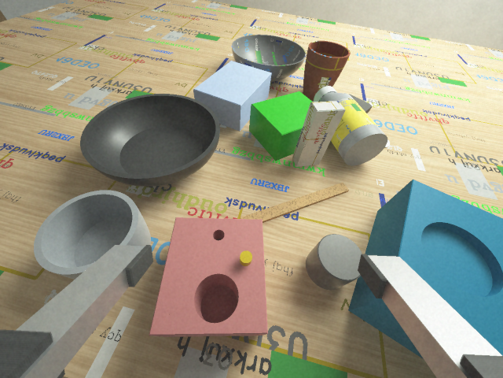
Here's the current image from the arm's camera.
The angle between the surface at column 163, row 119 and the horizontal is 45°.
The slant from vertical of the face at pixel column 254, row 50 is 40°.
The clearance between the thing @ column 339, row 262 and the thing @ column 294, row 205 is 39 millimetres.
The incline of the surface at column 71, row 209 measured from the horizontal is 88°.
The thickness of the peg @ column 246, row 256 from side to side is 8 millimetres.
